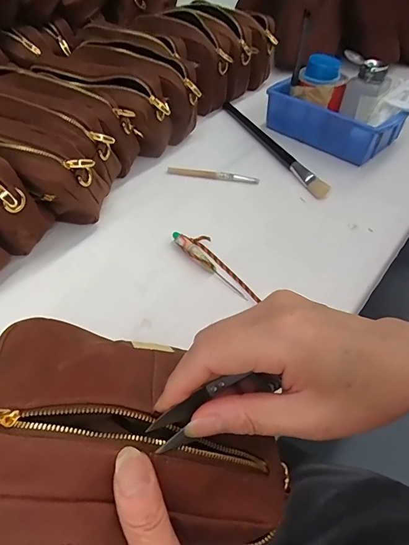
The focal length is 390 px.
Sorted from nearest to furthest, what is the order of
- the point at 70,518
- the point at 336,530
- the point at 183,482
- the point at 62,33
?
the point at 70,518
the point at 183,482
the point at 336,530
the point at 62,33

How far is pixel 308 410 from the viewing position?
0.18m

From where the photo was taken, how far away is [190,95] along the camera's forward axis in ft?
1.87

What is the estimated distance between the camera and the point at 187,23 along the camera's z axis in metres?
0.66

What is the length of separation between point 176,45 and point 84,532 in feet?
2.12

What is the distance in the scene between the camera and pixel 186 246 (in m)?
0.44

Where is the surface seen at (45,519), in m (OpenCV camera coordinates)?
(-0.066, 0.103, 0.162)

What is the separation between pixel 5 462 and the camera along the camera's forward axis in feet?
0.57

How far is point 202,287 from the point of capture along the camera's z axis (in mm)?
421

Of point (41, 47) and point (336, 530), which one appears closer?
point (336, 530)

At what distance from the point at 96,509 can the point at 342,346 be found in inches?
5.13

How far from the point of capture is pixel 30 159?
1.234 ft

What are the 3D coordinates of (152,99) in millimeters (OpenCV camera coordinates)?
(-70, -230, 518)

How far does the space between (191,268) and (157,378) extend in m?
0.22

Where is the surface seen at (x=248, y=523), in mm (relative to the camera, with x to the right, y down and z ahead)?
(23, 132, 205)

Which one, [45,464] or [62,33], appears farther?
[62,33]

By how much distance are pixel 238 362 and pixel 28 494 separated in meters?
0.11

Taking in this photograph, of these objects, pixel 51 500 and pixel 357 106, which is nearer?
pixel 51 500

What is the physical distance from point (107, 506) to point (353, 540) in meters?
0.37

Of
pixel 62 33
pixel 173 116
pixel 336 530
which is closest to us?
pixel 336 530

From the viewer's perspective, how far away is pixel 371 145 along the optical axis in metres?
0.57

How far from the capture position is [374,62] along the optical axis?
589mm

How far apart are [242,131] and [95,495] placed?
1.993 feet
